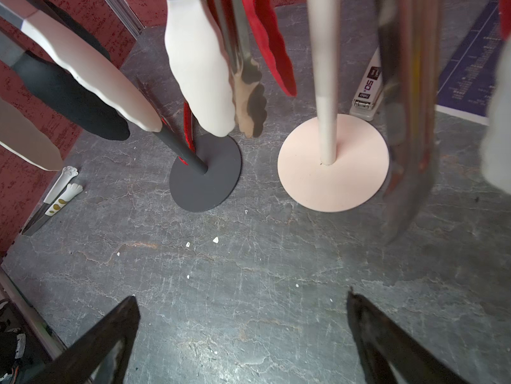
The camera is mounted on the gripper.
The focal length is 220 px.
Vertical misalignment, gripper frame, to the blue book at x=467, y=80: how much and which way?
Up: 8.0 cm.
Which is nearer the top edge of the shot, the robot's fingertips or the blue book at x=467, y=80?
The blue book at x=467, y=80.
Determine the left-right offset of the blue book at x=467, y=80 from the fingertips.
Right: 27.3 cm.
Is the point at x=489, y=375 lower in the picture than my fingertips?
Yes.
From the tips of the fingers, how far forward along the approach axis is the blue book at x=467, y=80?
22.8 cm.
